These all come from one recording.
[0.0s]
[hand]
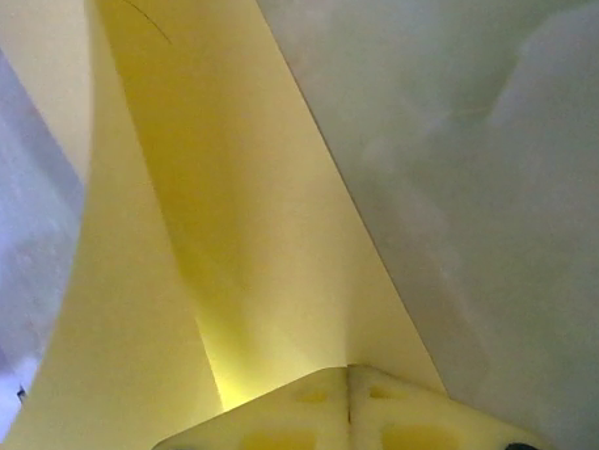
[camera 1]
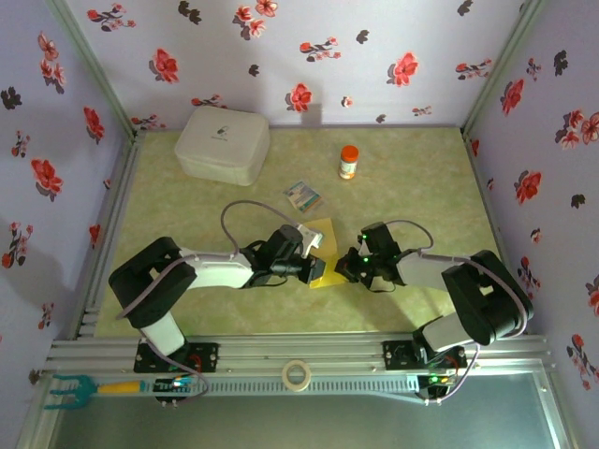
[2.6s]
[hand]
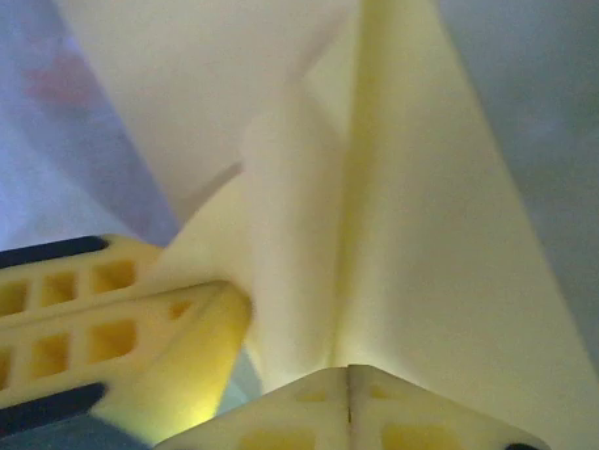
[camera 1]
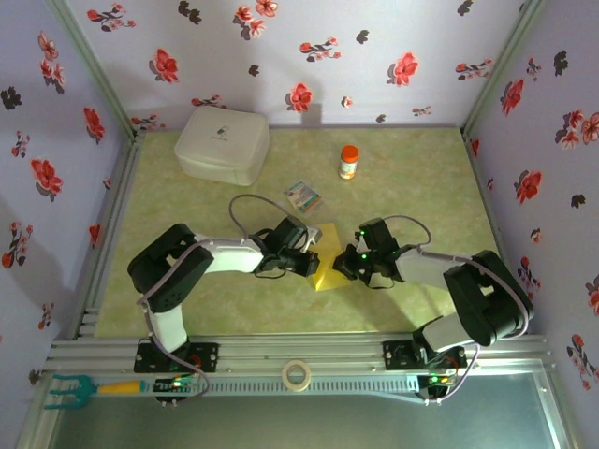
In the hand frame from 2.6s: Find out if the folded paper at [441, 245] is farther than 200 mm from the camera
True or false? False
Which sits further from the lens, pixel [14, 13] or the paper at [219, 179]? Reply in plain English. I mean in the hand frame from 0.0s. Pixel [14, 13] is farther.
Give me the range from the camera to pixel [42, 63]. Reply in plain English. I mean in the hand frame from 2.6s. Roughly 175 mm from the viewpoint.
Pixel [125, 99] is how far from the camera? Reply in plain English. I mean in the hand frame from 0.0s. Close to 113 mm.
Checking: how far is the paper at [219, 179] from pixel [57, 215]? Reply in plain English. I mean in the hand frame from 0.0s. Around 125 mm.
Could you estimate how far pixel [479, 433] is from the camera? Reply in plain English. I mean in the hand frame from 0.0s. Its depth is about 67 mm.
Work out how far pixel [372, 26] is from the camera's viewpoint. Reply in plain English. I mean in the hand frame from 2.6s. Estimated at 72 mm.
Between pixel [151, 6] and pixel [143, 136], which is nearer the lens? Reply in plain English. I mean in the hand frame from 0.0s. Pixel [151, 6] is the nearer one.
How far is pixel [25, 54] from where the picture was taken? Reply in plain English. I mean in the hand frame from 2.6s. Roughly 184 mm from the viewpoint.
